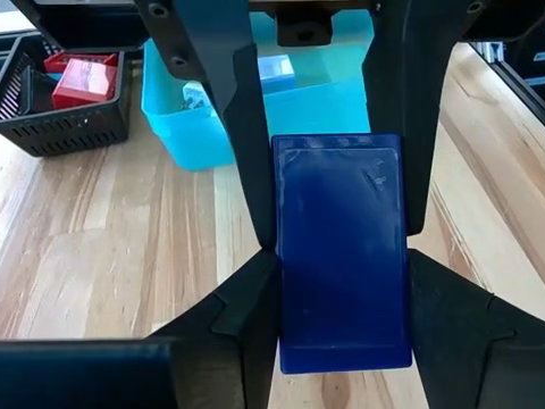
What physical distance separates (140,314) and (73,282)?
6.2cm

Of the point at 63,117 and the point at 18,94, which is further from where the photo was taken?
the point at 18,94

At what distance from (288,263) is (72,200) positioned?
294 mm

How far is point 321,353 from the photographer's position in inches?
3.65

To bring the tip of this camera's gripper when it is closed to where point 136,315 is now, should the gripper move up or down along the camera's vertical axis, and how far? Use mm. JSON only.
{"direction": "down", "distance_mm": 54}

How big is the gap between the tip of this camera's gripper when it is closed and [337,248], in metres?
0.017

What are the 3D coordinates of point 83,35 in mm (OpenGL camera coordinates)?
(-69, 62, -141)

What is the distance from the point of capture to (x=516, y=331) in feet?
0.189

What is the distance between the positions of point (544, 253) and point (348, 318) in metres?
0.237

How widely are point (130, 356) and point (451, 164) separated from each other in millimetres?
330

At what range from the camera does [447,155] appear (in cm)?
32.0

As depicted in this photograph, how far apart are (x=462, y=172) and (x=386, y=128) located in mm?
234

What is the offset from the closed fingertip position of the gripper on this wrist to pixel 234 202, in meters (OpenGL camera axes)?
(-0.051, 0.022, -0.201)

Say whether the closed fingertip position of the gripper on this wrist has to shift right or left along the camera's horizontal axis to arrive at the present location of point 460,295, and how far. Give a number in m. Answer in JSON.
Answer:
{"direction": "right", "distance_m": 0.018}

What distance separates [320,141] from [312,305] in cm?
4.2

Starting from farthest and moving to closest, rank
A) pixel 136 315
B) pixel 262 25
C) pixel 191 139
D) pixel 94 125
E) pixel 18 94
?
1. pixel 262 25
2. pixel 18 94
3. pixel 94 125
4. pixel 191 139
5. pixel 136 315

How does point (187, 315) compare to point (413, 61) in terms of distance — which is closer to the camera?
point (187, 315)

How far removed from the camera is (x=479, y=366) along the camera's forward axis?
61mm

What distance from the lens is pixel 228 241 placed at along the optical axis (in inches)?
11.21

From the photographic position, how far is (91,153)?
0.368m

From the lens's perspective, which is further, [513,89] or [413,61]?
[513,89]

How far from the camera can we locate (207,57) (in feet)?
0.325

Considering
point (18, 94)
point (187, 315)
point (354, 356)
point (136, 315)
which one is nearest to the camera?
point (187, 315)

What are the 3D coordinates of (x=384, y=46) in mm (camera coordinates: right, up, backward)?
(35, 50, -113)

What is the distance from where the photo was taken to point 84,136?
0.352 metres

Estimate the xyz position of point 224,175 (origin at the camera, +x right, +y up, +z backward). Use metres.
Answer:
(-0.042, 0.025, -0.330)

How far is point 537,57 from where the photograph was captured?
20.72 inches
